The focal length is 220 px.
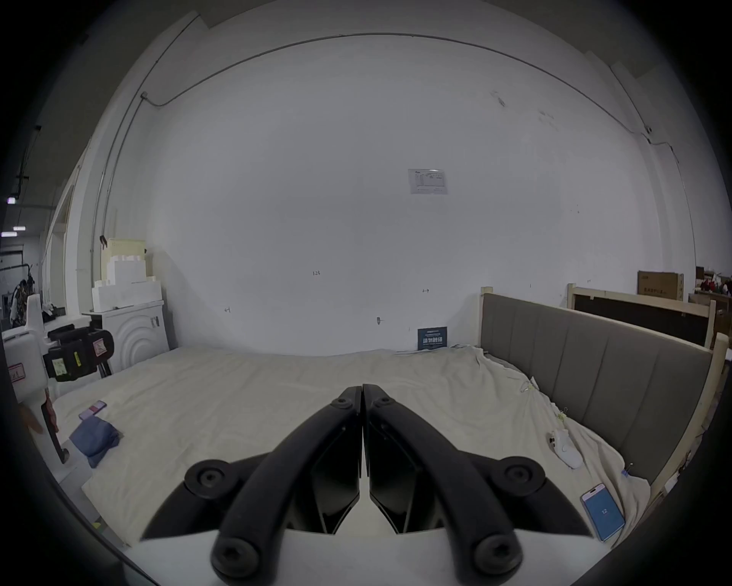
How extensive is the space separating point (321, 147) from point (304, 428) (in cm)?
140.8

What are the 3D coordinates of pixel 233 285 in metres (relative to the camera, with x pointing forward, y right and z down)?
(1.199, -0.830, -0.052)

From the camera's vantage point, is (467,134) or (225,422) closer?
(225,422)

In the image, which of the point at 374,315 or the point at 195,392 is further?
the point at 374,315

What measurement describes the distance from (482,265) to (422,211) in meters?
0.46

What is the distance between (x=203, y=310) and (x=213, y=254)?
0.40 metres

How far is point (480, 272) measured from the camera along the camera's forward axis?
3.745 feet

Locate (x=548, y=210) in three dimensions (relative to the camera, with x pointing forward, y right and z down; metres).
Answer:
(1.070, 1.249, -0.573)

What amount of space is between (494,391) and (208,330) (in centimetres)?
165.3

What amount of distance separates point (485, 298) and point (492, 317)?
0.13 m

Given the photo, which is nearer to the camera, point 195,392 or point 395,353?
point 195,392

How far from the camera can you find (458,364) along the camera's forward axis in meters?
0.87

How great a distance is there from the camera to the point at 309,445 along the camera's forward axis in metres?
0.06

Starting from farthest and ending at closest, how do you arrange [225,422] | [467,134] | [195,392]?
[467,134]
[195,392]
[225,422]

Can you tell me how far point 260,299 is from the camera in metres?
1.20

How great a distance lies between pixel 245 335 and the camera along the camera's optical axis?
1223mm

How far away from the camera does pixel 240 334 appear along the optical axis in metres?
1.22

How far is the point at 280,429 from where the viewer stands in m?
0.52

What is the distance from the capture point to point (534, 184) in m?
1.06

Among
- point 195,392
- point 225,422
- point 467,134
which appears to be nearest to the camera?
point 225,422

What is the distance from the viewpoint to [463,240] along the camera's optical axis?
1.13m

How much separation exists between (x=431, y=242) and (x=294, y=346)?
989 millimetres

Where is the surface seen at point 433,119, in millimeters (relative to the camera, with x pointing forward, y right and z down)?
(1041, 427, -1100)
